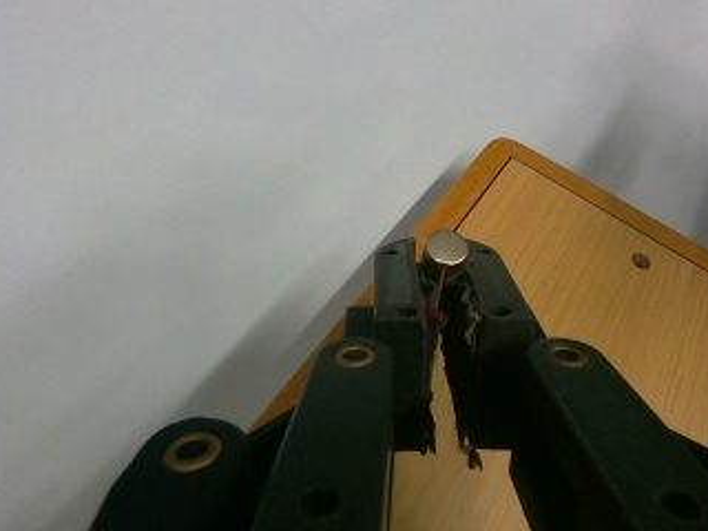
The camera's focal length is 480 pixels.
Seen from the camera, of the point at [107, 78] and the small metal pin located at [445, 246] the further one is the point at [107, 78].
From the camera's viewpoint, the closer of the point at [514, 350] and the point at [85, 425] is the point at [514, 350].
Comparing how far the point at [695, 215] and the point at [521, 366] are from the camera, the farther is the point at [695, 215].
distance from the small metal pin located at [445, 246] to the point at [107, 78] is roughly 14.0cm
Measured point to point, the point at [222, 80] and the point at [85, 425] are 12.0cm apart.
The point at [602, 158] has a depth from the camera of 19.7cm.
